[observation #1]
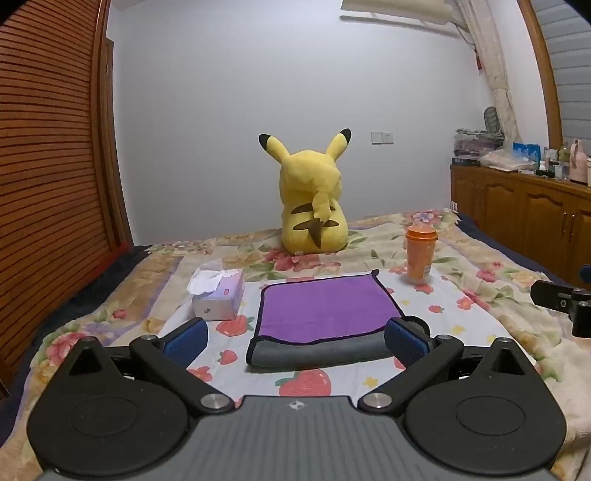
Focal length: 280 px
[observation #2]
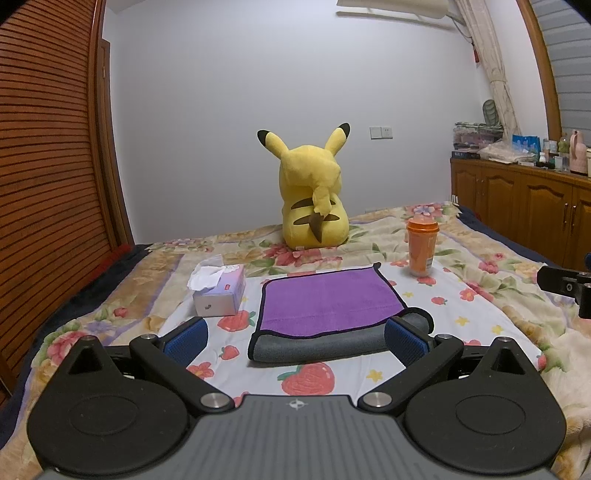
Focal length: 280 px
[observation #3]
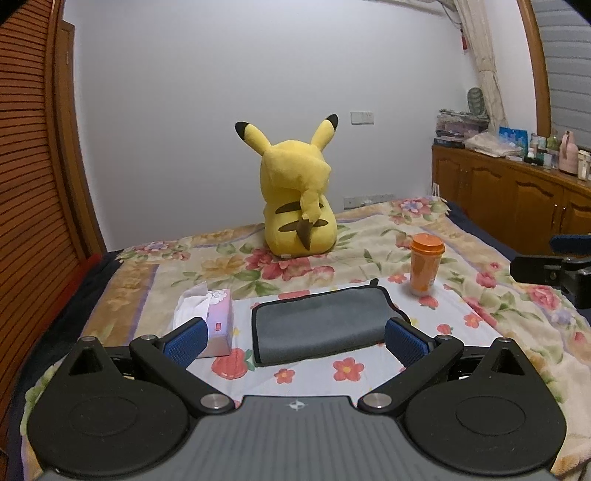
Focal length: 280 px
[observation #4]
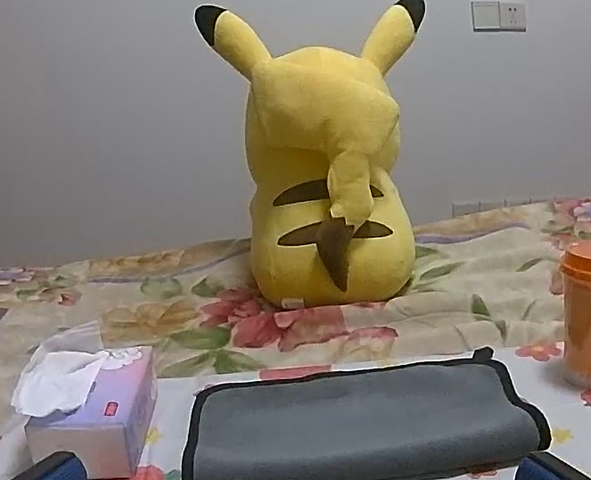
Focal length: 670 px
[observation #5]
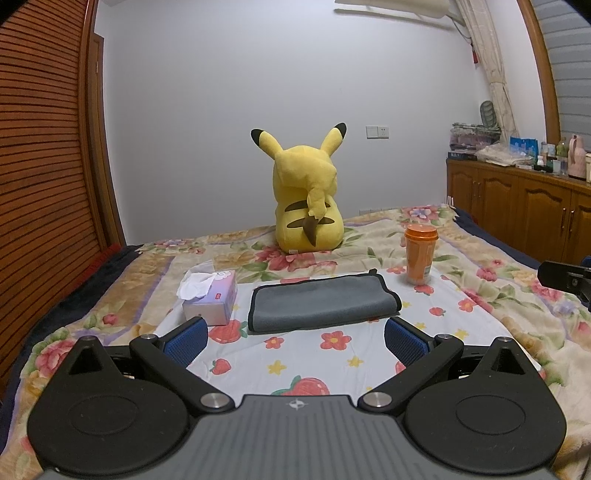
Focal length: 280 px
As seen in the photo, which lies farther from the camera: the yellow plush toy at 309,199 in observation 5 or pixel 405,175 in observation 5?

Pixel 405,175 in observation 5, by depth.

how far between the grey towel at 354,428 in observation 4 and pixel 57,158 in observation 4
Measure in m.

approx 1.57 m

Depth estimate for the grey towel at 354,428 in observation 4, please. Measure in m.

Estimated at 0.55 m.

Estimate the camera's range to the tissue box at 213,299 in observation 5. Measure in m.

Roughly 0.52 m from the viewpoint.

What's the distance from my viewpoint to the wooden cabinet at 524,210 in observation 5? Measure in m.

1.14 m, roughly.

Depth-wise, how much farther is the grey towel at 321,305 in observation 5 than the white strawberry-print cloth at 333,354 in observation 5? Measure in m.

Approximately 0.12 m.

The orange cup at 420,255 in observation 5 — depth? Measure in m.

Approximately 0.59 m.

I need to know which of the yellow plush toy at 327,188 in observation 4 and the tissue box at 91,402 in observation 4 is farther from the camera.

I'd go with the yellow plush toy.

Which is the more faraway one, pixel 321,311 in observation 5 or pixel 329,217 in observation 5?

Pixel 329,217 in observation 5 is further.

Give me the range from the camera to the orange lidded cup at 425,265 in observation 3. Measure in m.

It's about 0.56 m away.

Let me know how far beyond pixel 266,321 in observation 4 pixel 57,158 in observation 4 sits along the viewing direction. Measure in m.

Estimated 1.01 m.

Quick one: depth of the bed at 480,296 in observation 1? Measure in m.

Roughly 0.57 m from the viewpoint.

